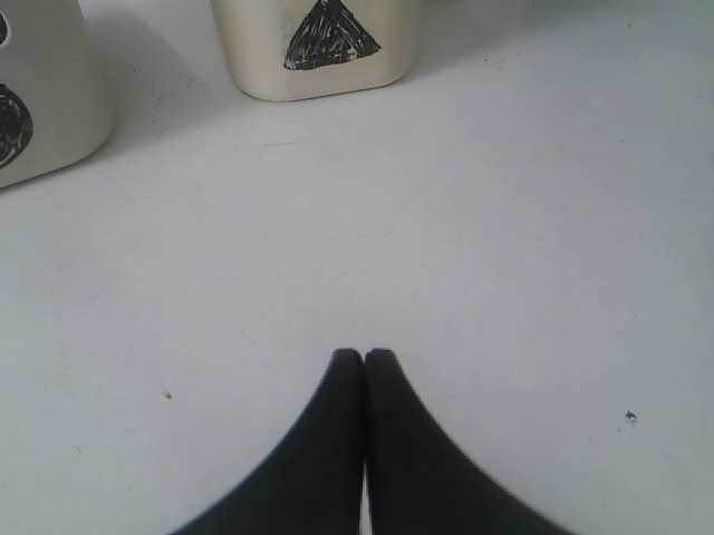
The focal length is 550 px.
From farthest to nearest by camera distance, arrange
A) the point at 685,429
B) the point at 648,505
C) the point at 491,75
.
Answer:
the point at 491,75, the point at 685,429, the point at 648,505

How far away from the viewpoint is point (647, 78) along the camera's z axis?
459 mm

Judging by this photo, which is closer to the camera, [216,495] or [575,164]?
[216,495]

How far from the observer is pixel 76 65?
1.147 ft

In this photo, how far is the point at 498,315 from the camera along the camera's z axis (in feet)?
0.925

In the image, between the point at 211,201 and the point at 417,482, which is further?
the point at 211,201

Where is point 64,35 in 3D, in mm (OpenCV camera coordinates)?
(-175, -125, 334)

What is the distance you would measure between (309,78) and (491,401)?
0.947 ft

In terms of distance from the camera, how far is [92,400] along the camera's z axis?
0.253m

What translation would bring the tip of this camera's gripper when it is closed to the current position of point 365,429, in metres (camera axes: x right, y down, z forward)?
(0.000, 0.000, -0.027)

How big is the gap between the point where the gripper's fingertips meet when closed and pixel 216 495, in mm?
132

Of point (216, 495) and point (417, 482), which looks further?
point (216, 495)

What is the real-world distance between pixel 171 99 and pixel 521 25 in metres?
0.346

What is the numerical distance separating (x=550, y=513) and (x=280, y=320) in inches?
5.82

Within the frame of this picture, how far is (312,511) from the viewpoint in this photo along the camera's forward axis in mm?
63

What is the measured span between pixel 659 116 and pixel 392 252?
25.3 centimetres

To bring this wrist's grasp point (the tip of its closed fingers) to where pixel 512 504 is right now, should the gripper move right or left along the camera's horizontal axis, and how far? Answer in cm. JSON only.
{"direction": "right", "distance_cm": 1.7}

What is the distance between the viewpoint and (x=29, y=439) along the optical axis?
0.239 meters

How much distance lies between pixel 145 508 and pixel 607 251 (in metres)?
0.265

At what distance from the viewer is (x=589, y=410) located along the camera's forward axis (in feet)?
0.795

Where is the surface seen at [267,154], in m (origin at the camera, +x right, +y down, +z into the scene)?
(-0.063, -0.063, 0.395)

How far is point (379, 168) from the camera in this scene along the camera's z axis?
380 millimetres

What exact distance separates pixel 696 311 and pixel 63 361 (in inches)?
12.42

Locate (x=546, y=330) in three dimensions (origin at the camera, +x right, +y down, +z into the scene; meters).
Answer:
(0.095, 0.044, 0.275)

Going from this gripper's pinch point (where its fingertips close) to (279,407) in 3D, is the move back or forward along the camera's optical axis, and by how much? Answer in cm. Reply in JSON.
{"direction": "forward", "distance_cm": 12.7}

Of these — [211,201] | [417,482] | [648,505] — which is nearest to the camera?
[417,482]

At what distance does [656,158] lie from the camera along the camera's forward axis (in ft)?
1.246
